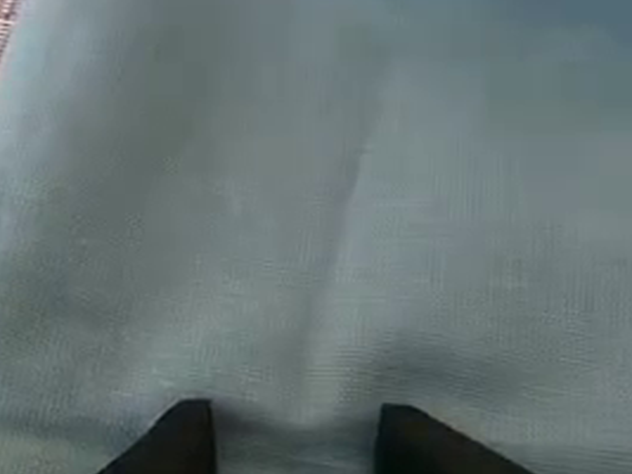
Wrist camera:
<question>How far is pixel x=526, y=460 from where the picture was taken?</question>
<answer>~121 millimetres</answer>
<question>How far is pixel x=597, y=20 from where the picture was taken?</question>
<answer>~165 millimetres</answer>
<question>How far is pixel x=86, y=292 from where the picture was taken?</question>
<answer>~122 millimetres</answer>
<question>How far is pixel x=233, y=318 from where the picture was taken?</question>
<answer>~123 millimetres</answer>
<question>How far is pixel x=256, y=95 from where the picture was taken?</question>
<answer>~148 millimetres</answer>
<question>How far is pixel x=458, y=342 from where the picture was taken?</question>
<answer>~128 millimetres</answer>
